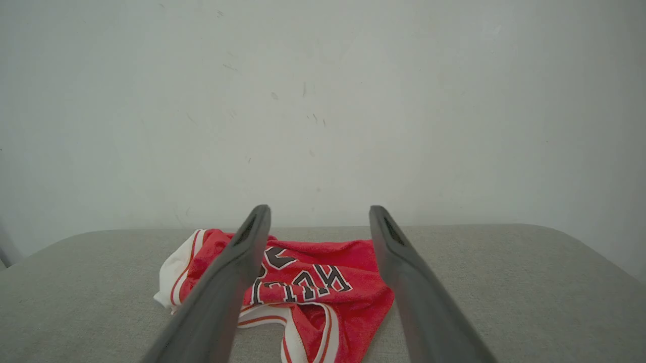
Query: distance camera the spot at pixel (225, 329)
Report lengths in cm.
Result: 6.8 centimetres
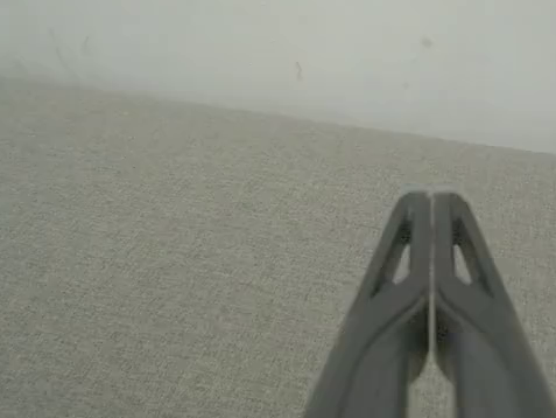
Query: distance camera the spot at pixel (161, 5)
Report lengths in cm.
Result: 59.1 centimetres
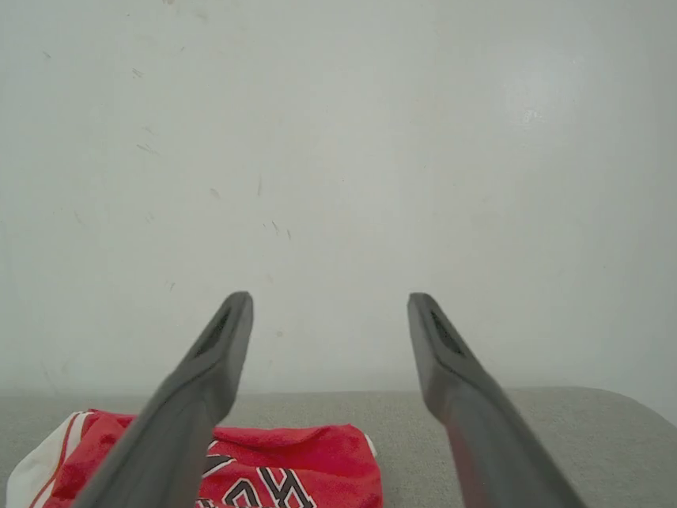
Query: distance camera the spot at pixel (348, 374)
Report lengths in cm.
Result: 61.5 centimetres
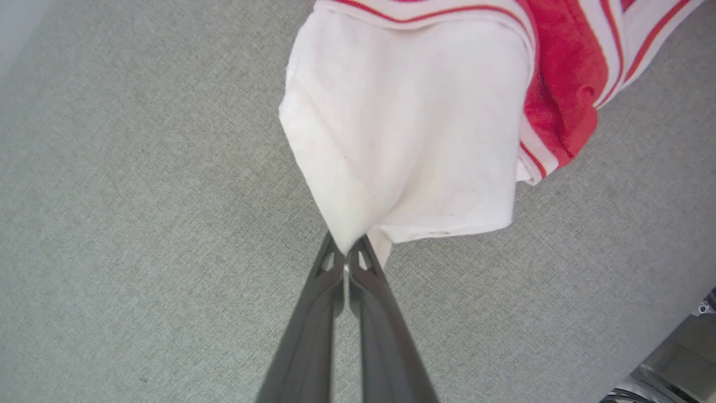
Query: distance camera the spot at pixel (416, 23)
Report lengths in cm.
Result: 12.5 centimetres
